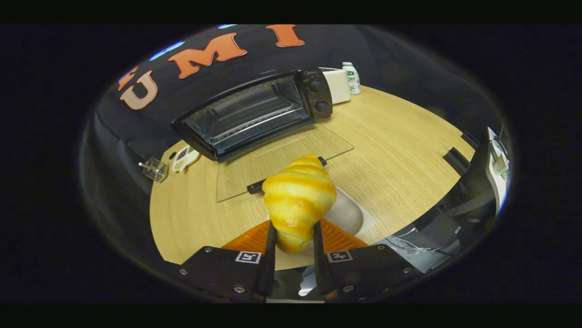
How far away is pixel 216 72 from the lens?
550mm

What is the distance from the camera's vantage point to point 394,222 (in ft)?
0.607

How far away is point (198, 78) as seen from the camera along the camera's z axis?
53.1 cm

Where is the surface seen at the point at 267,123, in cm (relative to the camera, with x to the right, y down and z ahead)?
(-7.2, -14.2, 37.2)

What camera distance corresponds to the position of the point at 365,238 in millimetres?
185

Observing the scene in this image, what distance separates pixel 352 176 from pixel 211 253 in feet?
0.847

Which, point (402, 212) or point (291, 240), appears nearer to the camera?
point (291, 240)

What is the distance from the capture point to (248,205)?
29.4 cm

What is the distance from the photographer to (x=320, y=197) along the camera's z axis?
122 millimetres

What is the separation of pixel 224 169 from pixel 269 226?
30.9 cm

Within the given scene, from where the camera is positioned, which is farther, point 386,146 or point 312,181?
point 386,146

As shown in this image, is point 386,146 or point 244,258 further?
point 386,146

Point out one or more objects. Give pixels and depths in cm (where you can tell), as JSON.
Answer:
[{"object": "small white bottle", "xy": [351, 78], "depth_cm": 42.0}, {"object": "croissant", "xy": [297, 200], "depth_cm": 11.9}, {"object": "oven", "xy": [255, 111]}, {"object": "wooden table", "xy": [391, 151], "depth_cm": 27.9}, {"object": "little wire basket", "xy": [154, 168]}, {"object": "small white gadget", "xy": [184, 158], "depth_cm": 46.6}]

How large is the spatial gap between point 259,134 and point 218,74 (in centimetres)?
62.3

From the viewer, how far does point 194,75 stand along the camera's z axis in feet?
1.642

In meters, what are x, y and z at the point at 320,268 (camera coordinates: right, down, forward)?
(0.014, 0.063, 0.065)

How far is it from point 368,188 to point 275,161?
8.68 inches

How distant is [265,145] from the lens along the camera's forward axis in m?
0.394
